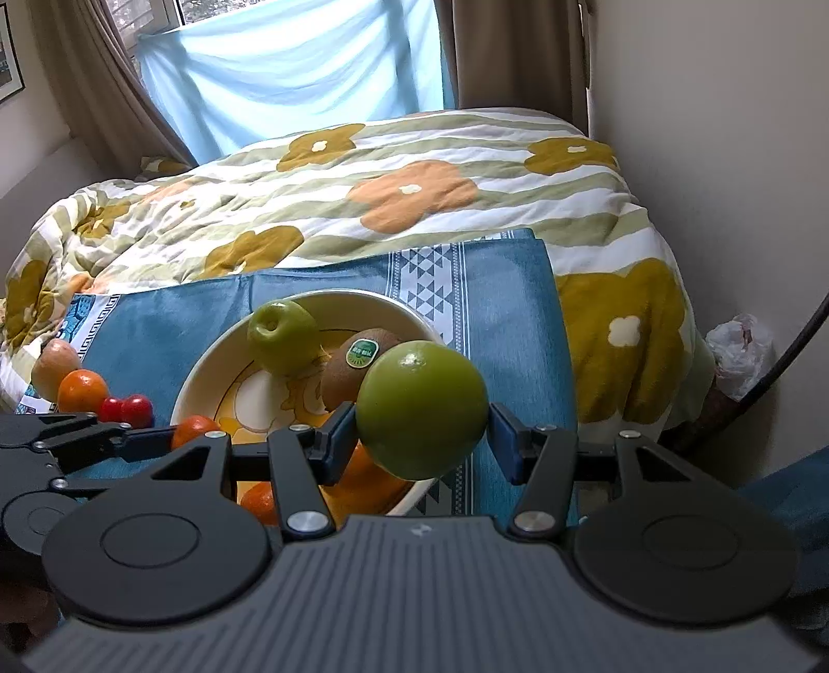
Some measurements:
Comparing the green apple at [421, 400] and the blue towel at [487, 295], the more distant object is the blue towel.
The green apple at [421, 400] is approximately 1.8 in in width.
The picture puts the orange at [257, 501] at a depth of 7.0 in.
